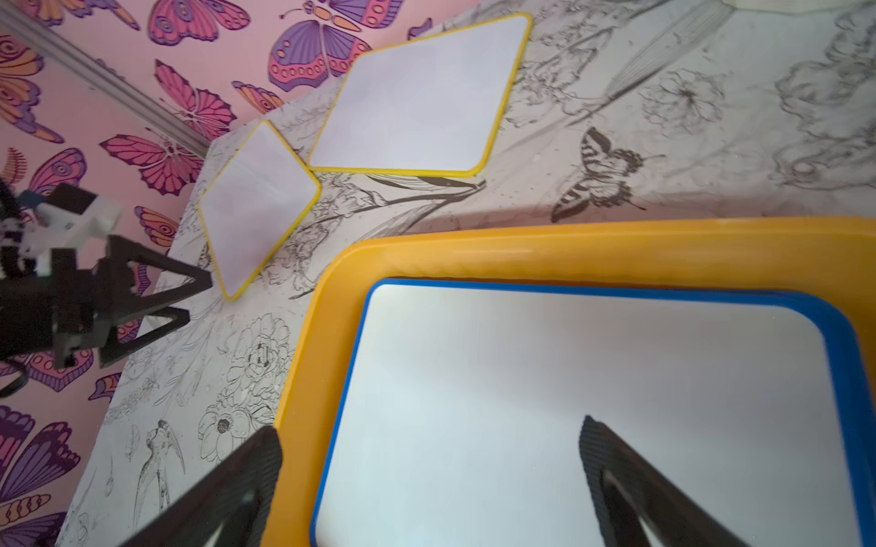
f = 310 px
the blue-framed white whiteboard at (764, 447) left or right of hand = right
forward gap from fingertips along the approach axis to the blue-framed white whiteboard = 0.047 m
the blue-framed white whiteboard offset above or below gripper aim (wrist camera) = down 0.066 m
